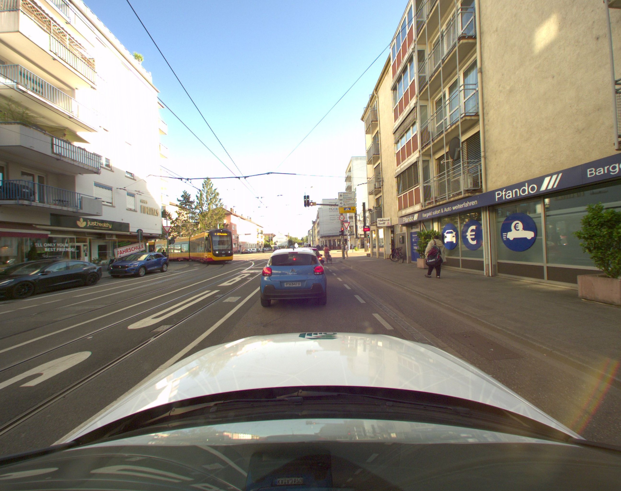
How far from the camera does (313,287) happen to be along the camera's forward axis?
223 inches

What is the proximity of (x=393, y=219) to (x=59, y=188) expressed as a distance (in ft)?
74.2

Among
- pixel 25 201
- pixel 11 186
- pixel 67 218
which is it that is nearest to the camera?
pixel 11 186

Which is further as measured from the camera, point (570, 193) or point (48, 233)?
point (48, 233)

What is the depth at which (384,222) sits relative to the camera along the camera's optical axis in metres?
17.7

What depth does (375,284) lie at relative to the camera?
866 centimetres

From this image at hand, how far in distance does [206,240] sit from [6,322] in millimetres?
17562

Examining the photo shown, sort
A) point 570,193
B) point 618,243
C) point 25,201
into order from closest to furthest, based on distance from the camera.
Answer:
1. point 618,243
2. point 570,193
3. point 25,201

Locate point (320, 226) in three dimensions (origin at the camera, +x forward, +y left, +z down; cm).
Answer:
(7426, -176, -558)

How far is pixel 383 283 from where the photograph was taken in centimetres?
891

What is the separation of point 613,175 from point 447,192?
5922 mm

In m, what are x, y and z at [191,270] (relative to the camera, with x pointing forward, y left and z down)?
(17.37, 9.19, 1.93)

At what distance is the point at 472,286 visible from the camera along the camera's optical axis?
6789mm

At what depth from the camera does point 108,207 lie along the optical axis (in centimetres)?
1779

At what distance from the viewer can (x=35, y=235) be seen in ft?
39.7

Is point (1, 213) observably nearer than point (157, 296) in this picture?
No

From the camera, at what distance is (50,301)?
8.00 meters

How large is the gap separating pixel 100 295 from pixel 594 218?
14.0 meters

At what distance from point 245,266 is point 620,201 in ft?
59.7

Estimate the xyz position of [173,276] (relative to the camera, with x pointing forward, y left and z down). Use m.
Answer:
(13.88, 8.42, 1.88)

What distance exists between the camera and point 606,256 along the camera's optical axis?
4497mm

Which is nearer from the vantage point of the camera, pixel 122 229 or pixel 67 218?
pixel 67 218

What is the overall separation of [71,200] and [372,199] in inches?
890
